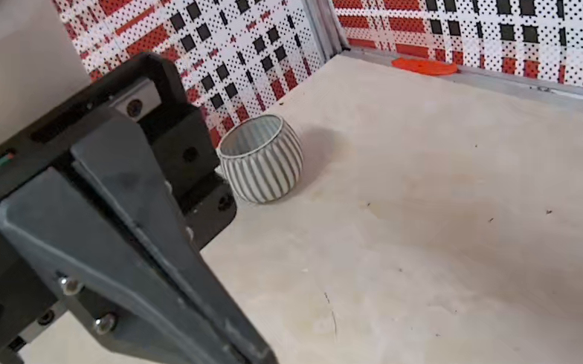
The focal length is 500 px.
1. Is point (218,105) more in the foreground than point (436,172)?
[A] Yes
[B] No
[B]
2. Next, the distance between point (436,172) and point (395,232).
[A] 88mm
[B] 182mm
[C] 42mm
[A]
3. When you look at this photo, can you tell me which of the two, point (481,218) or point (502,328), is positioned farther away from the camera that took it?
[A] point (502,328)
[B] point (481,218)
[B]
4. Pick the farther one: point (395,232) or point (401,56).
[A] point (395,232)
[B] point (401,56)
[B]
5. Please tell me the depth of point (332,235) as seen from the camera.
[A] 541mm
[B] 844mm
[C] 1317mm
[A]
6. how far between point (502,328) and point (481,218)
[A] 62mm
[B] 223mm
[C] 33mm
[D] 118mm
[D]
7. Distance, point (332,235) to point (218,105)?
[A] 388mm
[B] 239mm
[A]
